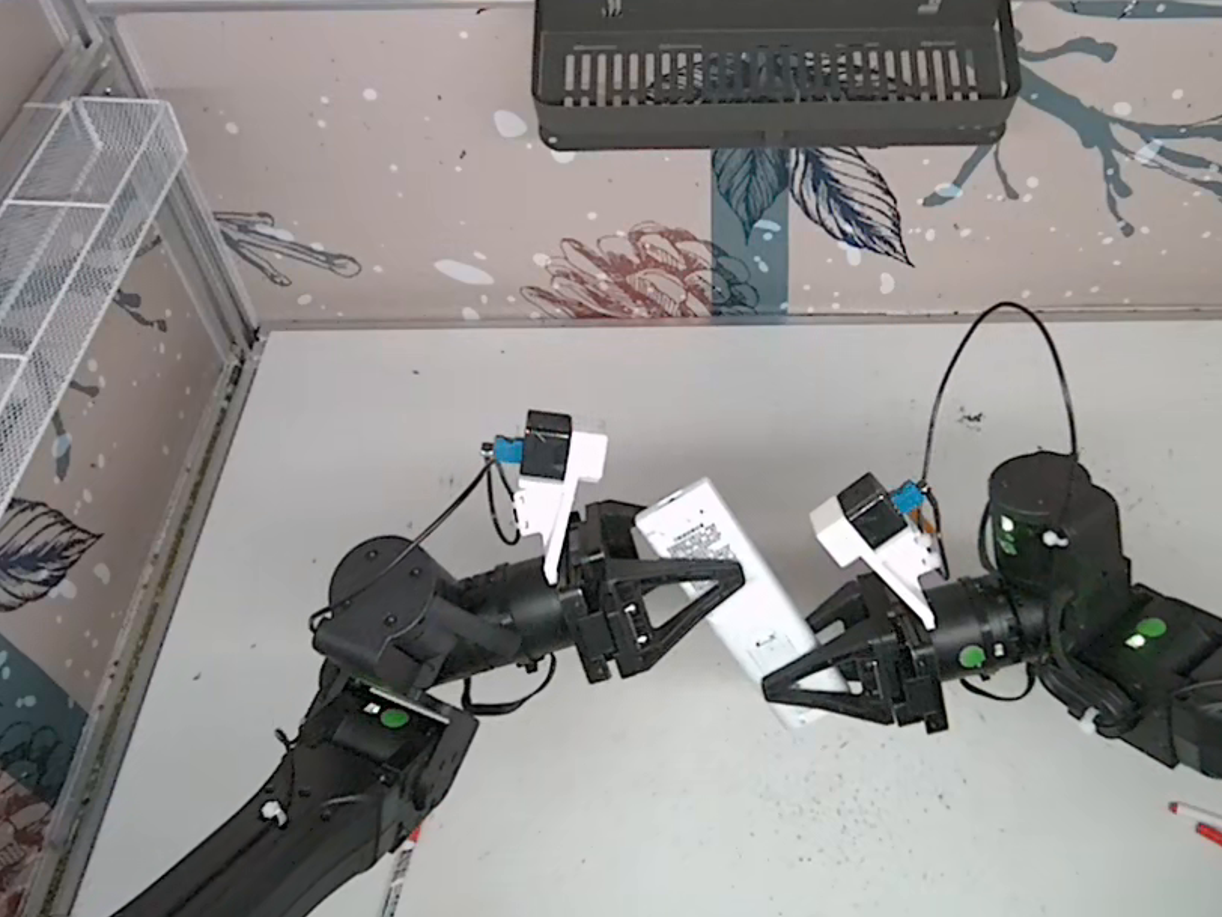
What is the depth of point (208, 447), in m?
1.220
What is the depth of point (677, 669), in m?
0.624
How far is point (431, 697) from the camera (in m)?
0.609
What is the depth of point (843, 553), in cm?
63.0
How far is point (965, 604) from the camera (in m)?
0.659
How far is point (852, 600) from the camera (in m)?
0.677
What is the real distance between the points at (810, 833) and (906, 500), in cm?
37.8
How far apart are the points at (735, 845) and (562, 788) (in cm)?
15.0
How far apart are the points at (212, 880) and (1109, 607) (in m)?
0.489
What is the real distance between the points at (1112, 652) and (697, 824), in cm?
41.2
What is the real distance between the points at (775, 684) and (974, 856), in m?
0.324
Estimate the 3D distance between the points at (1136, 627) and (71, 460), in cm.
90.5
